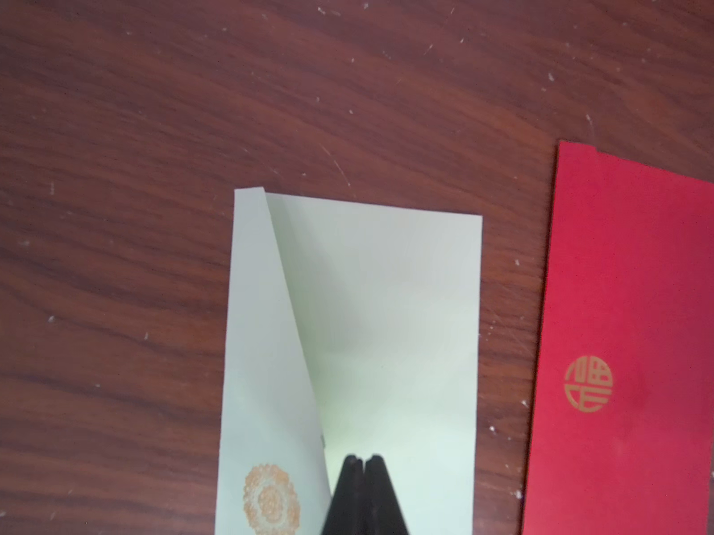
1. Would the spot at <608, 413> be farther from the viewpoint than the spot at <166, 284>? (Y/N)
Y
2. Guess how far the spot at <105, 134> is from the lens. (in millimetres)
Roughly 120 mm.
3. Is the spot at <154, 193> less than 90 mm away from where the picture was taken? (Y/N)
N
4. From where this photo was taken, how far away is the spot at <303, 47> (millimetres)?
I'd say 136 mm.
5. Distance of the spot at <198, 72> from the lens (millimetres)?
About 128 mm.
